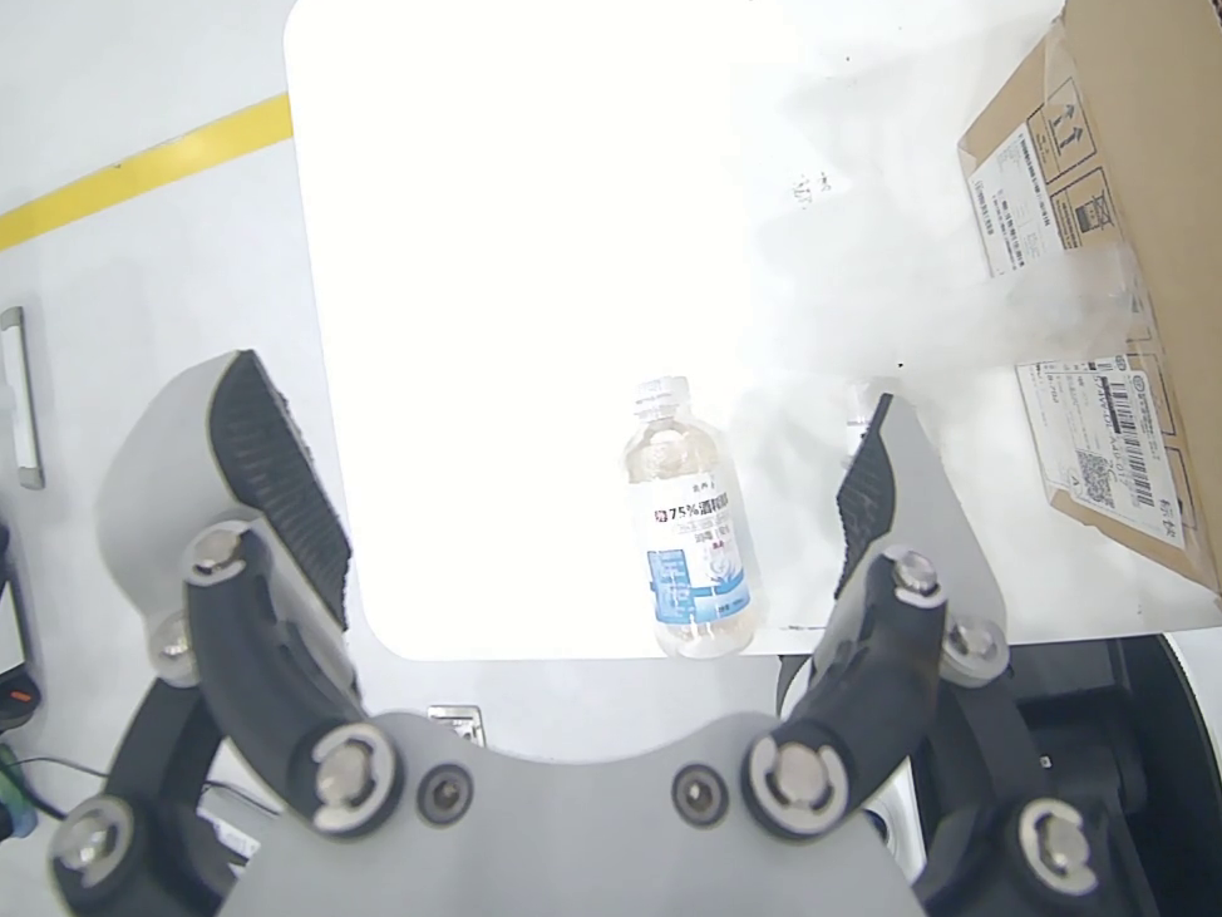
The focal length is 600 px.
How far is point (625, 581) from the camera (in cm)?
44.6
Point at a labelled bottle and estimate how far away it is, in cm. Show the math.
Position in the image: (688, 519)
Endpoints: (655, 379), (719, 657)
Size in the image = √((719 - 655)² + (657 - 379)²) = 285 px
True size ≈ 17.8 cm
Depth = focal length · true size / size in the image = 600 · 17.8 / 285 = 37.5 cm
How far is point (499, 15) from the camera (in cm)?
46.6
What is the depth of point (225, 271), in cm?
134.6
